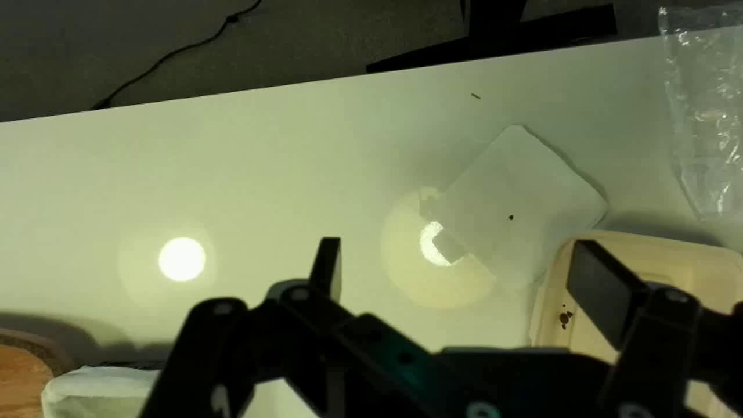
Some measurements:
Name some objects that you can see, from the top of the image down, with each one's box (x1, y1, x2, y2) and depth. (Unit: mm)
1. clear plastic bag: [659, 3, 743, 221]; 381 mm
2. beige plastic container: [530, 230, 743, 418]; 370 mm
3. round wooden board: [0, 330, 74, 418]; 496 mm

